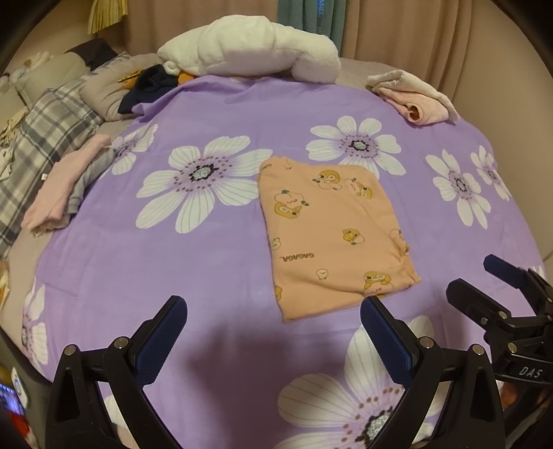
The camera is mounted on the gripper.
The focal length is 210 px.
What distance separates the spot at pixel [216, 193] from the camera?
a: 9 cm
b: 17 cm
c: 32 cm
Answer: c
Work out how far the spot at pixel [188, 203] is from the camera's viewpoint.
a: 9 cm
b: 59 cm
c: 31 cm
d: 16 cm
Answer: c
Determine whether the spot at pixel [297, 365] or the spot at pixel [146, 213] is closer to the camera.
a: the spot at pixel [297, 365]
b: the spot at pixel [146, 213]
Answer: a
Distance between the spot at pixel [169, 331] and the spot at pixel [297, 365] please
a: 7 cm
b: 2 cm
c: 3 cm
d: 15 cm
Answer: d
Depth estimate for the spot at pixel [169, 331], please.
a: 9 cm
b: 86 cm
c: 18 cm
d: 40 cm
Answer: a
